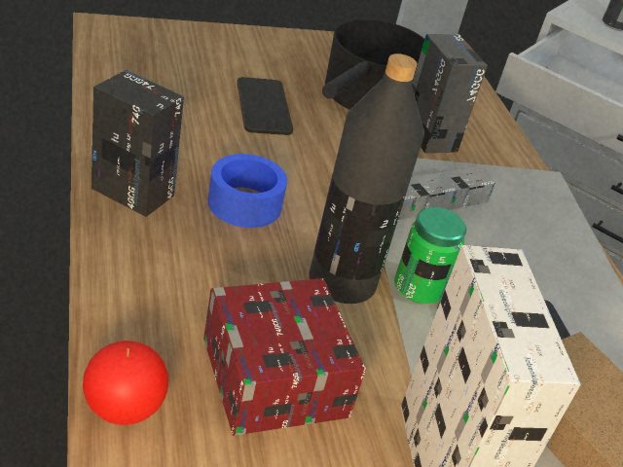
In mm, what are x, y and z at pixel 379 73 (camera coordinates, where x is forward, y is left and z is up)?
(1354, -108, 255)

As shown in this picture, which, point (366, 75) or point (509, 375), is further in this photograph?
point (366, 75)

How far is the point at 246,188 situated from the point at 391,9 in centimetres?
227.8

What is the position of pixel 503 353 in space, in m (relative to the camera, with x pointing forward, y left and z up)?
(0.681, -0.154, -0.096)

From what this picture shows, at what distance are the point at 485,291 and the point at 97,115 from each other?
557 mm

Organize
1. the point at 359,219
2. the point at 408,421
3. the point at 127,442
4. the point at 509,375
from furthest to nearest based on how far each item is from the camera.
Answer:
the point at 359,219 → the point at 408,421 → the point at 127,442 → the point at 509,375

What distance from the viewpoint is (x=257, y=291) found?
36.06 inches

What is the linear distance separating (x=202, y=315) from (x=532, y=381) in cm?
43.9

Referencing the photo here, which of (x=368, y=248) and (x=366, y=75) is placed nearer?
(x=368, y=248)

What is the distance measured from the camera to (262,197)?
109.9cm

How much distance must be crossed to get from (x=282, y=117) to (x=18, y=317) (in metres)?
0.769

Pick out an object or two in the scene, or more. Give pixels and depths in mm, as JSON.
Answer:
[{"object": "box", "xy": [447, 191], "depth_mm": 1204}]

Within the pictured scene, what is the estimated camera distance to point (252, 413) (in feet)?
2.780

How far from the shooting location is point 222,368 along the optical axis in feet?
2.895

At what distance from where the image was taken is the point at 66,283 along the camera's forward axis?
6.028ft

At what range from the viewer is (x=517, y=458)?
728mm

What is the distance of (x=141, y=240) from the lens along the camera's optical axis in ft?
3.497

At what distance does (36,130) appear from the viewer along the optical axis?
88.59 inches
